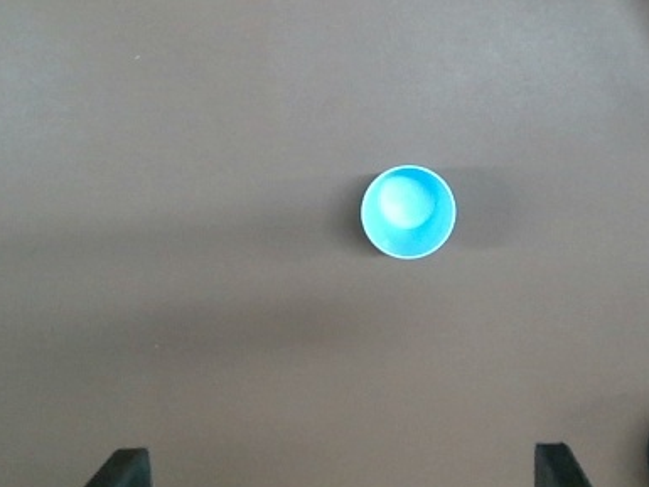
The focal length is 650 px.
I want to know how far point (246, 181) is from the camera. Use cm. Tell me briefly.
Point (246, 181) appears at a camera distance of 62.6 cm.
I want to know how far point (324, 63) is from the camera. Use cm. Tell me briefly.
Point (324, 63) appears at a camera distance of 59.7 cm.
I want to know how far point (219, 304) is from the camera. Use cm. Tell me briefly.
Point (219, 304) appears at a camera distance of 65.2 cm.
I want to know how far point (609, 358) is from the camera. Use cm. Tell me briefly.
Point (609, 358) appears at a camera distance of 61.5 cm.
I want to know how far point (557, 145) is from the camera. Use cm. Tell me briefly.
Point (557, 145) appears at a camera distance of 58.8 cm.
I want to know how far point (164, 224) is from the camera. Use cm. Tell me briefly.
Point (164, 224) appears at a camera distance of 64.0 cm.
